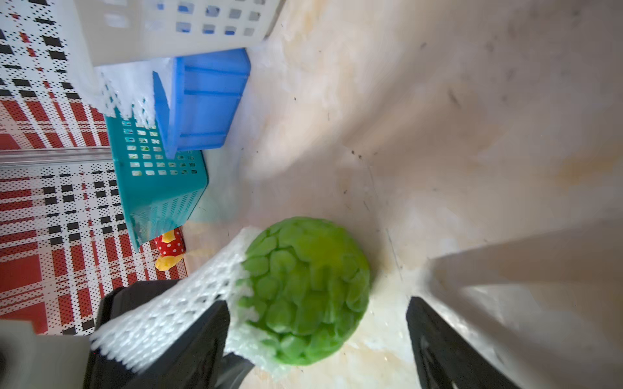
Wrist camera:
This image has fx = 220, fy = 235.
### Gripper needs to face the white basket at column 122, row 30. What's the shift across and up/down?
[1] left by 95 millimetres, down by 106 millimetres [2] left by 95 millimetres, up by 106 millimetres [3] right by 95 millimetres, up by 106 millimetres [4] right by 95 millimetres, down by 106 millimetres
2

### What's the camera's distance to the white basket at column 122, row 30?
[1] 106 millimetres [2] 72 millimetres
1

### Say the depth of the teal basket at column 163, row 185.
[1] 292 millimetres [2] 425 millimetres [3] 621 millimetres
1

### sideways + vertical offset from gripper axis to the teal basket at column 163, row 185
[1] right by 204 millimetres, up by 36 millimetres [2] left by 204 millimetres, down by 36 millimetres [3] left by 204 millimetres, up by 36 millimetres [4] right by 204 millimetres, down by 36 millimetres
2

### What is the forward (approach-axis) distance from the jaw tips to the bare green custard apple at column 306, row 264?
14 millimetres

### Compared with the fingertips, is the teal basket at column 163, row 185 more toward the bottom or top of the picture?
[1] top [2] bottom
1

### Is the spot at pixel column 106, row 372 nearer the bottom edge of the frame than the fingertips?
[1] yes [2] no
1

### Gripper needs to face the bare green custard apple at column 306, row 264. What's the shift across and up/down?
left by 4 millimetres, up by 14 millimetres

